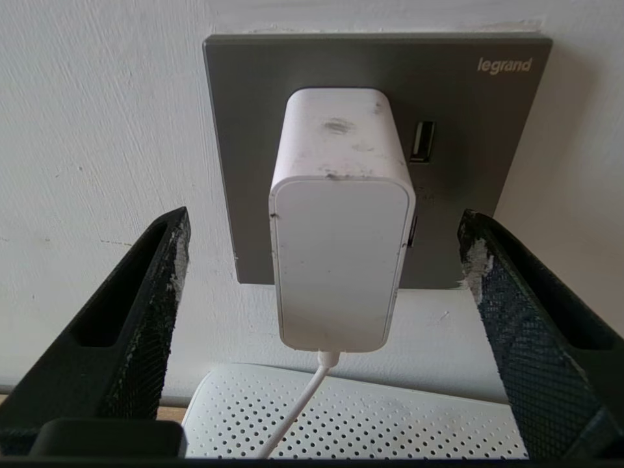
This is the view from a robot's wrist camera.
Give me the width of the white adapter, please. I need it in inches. 1.1 in
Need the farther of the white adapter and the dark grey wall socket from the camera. The dark grey wall socket
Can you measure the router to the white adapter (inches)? 5.8 in
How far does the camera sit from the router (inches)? 8.0 in
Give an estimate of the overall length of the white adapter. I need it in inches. 2.7 in
